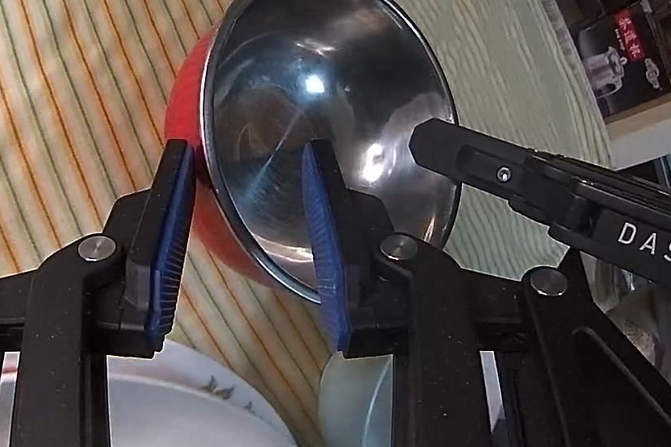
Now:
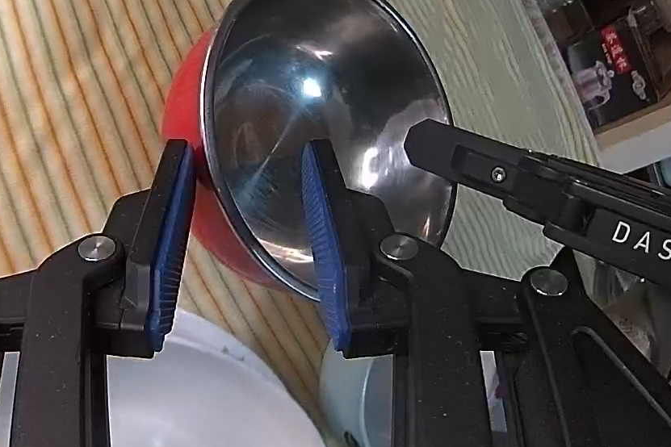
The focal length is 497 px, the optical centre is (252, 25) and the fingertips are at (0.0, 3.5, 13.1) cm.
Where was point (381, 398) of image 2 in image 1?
[384, 419]
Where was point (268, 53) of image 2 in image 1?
[270, 51]
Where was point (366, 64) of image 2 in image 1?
[369, 60]
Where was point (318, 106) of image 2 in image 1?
[321, 103]
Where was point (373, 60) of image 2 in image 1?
[377, 57]
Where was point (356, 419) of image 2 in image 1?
[357, 442]
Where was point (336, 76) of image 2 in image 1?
[339, 72]
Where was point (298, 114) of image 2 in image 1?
[301, 112]
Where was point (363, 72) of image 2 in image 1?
[367, 68]
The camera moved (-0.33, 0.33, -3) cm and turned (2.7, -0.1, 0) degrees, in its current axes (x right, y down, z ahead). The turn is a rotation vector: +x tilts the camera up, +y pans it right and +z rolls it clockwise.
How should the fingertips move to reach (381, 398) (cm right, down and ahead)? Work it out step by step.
Match in image 1: (384, 419)
Lens distortion: too large to triangulate
Depth ~ 18.1 cm
Right of the camera ~ 6.1 cm
Down from the camera ~ 17.8 cm
Offset = (right, down, depth) - fingertips = (6.1, 17.8, 18.1) - (0.0, 3.5, 13.1) = (6.1, 14.3, 5.0) cm
Would closing now pinch that exact spot? no
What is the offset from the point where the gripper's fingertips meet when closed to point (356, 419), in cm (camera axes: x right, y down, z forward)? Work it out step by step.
Match in image 1: (357, 442)
Lens distortion: too large to triangulate
Depth ~ 15.4 cm
Right of the camera ~ 4.3 cm
Down from the camera ~ 16.3 cm
Offset = (right, down, depth) - fingertips = (4.3, 16.3, 15.4) - (0.0, 3.5, 13.1) = (4.3, 12.8, 2.3) cm
Would closing now pinch that exact spot? no
